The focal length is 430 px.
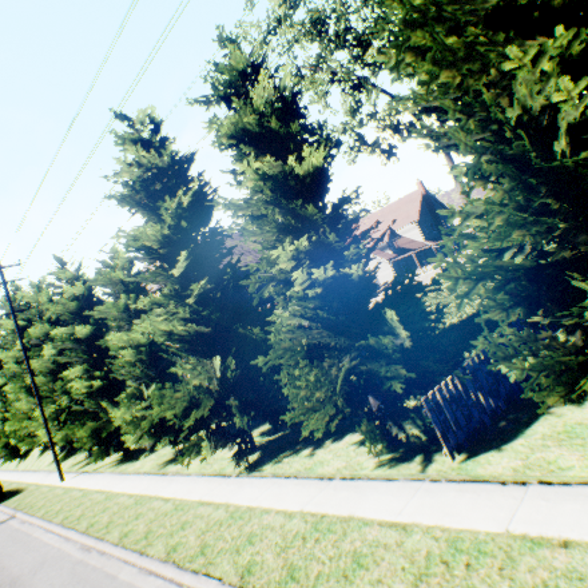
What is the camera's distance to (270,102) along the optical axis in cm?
952

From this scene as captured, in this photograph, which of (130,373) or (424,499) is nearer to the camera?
(424,499)

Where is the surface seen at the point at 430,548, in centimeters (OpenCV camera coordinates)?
(181, 335, 625)

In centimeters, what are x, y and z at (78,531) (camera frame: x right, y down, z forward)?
(-634, 682, 1308)

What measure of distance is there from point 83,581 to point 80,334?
13213 mm

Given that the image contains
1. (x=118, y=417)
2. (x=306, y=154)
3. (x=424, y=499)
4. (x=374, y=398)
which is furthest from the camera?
(x=118, y=417)

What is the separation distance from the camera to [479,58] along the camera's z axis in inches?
234

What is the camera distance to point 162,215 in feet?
45.5

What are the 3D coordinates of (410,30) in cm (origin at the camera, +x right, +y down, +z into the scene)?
(178, -404, 618)

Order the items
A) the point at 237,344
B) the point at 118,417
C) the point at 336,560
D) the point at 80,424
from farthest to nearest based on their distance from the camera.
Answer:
the point at 80,424 → the point at 118,417 → the point at 237,344 → the point at 336,560

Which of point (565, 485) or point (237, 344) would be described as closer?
point (565, 485)

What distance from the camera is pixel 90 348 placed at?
72.5 ft

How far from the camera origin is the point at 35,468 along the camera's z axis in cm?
3148

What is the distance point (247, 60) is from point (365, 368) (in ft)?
25.9

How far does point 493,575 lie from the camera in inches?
212

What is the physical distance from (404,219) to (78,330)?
4649cm

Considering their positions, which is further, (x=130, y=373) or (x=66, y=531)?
(x=130, y=373)

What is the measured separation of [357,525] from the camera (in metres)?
7.50

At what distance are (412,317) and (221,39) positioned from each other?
327 inches

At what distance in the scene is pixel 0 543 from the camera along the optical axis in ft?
51.3

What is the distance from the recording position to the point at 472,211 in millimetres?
7640

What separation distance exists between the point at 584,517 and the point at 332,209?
691cm

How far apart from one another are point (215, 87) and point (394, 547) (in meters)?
10.1
